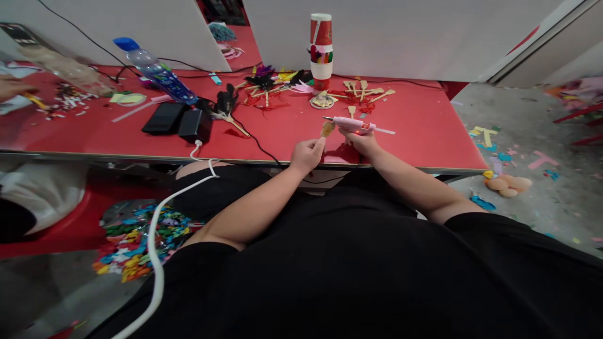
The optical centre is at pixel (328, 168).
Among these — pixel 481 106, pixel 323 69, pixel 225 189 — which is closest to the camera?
pixel 225 189

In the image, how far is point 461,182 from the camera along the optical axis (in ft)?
4.158

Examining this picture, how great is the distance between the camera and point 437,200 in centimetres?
33.8

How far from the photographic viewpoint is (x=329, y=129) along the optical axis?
14.54 inches

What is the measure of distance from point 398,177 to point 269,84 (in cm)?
65.7

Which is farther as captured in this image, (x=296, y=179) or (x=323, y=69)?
(x=323, y=69)

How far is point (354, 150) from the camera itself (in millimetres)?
460

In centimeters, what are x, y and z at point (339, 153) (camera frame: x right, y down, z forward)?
(3.3, -6.0, 45.4)

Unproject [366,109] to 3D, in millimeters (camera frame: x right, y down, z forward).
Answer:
(140, -290, 564)

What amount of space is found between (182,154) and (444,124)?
0.865 m

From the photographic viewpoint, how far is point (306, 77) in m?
0.606

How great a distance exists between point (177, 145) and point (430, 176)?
0.724 metres

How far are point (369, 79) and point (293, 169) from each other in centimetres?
65.3

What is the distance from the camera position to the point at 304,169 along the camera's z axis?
1.206 feet

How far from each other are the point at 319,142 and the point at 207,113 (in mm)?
451

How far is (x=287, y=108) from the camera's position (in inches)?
21.86

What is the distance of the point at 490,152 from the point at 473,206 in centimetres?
169.7

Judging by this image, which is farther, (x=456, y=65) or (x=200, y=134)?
(x=456, y=65)

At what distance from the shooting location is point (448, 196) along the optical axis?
33.4 cm

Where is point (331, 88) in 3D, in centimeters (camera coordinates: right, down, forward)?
(1.4, -42.8, 61.9)

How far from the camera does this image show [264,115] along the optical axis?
0.534 meters

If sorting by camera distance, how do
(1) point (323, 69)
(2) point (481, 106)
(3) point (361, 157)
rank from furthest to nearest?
(2) point (481, 106) > (1) point (323, 69) > (3) point (361, 157)

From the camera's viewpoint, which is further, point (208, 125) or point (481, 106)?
point (481, 106)
